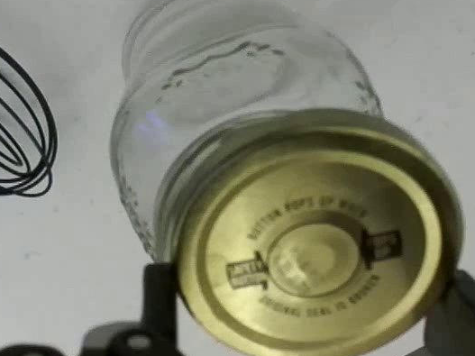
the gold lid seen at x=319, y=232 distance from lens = 15.0 centimetres.
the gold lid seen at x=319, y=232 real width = 6.4 centimetres.
